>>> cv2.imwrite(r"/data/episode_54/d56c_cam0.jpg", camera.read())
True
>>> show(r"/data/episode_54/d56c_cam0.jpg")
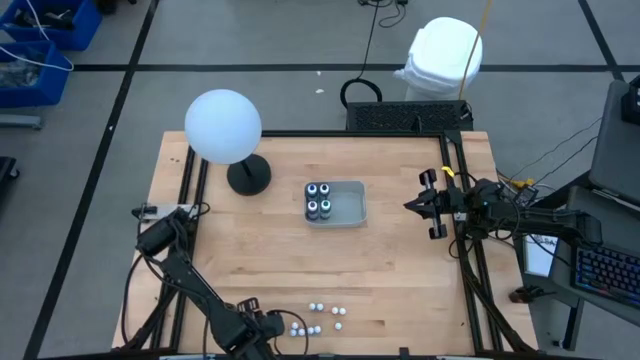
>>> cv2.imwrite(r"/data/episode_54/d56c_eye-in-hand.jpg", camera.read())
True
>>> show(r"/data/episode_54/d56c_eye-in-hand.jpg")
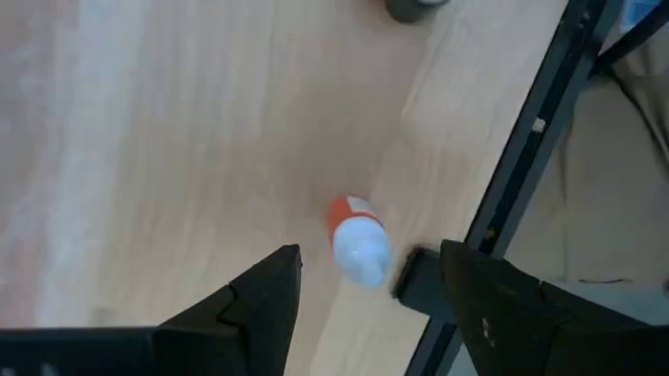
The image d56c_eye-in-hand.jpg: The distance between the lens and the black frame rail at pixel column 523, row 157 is 13.5cm.
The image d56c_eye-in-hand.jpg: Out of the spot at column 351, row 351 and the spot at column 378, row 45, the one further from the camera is the spot at column 351, row 351.
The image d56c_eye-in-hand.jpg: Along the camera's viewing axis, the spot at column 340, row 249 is 10.5cm out.
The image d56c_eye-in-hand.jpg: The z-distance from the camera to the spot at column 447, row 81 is 12.4cm.
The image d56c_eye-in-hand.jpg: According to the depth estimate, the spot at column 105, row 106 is 11.6cm from the camera.
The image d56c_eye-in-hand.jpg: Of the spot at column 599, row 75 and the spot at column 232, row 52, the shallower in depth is the spot at column 232, row 52.
